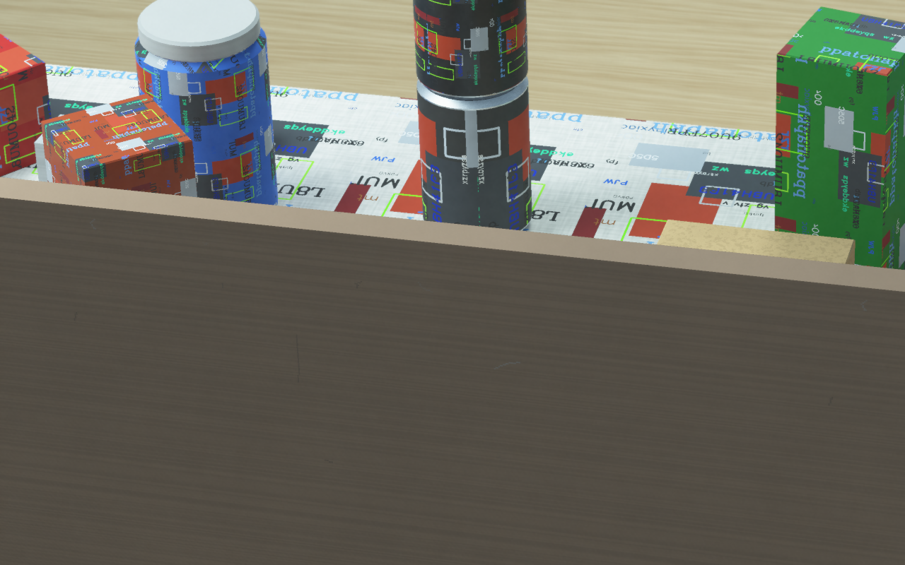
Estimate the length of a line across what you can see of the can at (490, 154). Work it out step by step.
Physical size ≈ 7.3 cm
Opposite edges: (420, 156), (529, 153)
Size in pixels = sqrt((529 - 420)^2 + (156 - 153)^2) = 109 px
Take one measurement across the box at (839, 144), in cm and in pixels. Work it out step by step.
Physical size ≈ 14.4 cm
Opposite edges: (839, 10), (839, 237)
Size in pixels = 237 - 10 = 227 px
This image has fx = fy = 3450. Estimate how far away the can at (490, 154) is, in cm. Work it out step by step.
Depth = focal length * physical size / size in pixels = 3450 * 7.3 / 109 = 231.1 cm
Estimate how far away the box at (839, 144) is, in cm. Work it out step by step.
Depth = focal length * physical size / size in pixels = 3450 * 14.4 / 227 = 218.9 cm
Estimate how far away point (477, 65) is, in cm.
224.1
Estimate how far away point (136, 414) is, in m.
1.808
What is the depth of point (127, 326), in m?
1.780
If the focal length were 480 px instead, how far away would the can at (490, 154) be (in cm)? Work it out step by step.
Depth = focal length * physical size / size in pixels = 480 * 7.3 / 109 = 32.1 cm
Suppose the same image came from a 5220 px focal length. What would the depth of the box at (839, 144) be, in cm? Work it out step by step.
Depth = focal length * physical size / size in pixels = 5220 * 14.4 / 227 = 331.1 cm
